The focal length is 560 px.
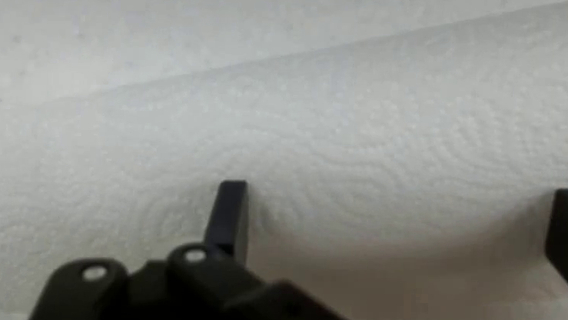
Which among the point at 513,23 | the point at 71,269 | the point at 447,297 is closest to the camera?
the point at 71,269

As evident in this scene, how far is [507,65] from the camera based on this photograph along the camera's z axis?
0.153 m

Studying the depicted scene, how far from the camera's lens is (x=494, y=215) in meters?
0.163

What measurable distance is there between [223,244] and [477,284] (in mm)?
92

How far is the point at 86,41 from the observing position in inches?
7.72

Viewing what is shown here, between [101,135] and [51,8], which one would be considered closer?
[101,135]

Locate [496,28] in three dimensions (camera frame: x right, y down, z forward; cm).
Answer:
(5.9, -3.7, 15.4)

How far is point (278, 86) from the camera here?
16.0 cm

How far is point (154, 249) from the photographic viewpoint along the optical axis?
17.3 cm

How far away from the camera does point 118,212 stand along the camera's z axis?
17.1cm

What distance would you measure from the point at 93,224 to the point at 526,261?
0.132m

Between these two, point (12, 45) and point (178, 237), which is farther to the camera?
point (12, 45)

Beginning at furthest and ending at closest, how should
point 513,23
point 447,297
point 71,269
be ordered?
point 447,297
point 513,23
point 71,269

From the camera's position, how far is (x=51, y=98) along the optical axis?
205 millimetres

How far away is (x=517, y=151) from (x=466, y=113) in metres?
0.018

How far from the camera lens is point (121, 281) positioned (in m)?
0.107

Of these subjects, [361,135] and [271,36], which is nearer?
[361,135]

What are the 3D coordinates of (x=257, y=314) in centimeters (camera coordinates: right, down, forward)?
(-0.4, 2.5, 9.1)

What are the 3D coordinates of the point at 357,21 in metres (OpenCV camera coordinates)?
(0.025, -0.047, 0.189)

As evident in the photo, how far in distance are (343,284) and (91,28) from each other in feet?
0.397

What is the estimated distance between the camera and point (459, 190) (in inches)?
6.31

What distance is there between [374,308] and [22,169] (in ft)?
0.384
